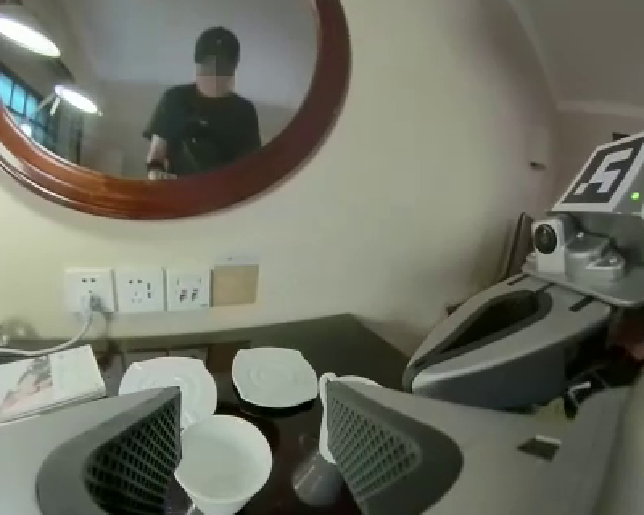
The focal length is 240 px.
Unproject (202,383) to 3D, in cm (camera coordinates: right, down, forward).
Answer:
(-17.4, 19.6, 31.2)

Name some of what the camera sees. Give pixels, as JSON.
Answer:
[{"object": "round wood-framed mirror", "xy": [148, 50]}]

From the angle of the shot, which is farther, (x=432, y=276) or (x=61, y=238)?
(x=432, y=276)

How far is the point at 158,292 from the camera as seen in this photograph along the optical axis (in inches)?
15.22

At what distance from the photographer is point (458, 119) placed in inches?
33.46

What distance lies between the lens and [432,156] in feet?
2.587

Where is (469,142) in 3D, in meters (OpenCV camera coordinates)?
(0.620, -0.460, 0.933)

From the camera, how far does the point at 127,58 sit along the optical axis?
0.833ft

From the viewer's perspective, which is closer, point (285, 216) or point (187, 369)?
point (187, 369)

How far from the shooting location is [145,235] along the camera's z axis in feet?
1.170

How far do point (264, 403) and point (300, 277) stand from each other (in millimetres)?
317

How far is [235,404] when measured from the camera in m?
0.306

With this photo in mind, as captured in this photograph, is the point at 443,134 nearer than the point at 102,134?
No

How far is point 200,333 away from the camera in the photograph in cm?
45.4

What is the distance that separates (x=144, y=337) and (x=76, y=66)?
52.3 cm

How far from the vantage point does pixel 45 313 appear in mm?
258

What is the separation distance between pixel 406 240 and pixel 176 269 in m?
0.681

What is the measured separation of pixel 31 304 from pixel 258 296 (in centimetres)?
47.4
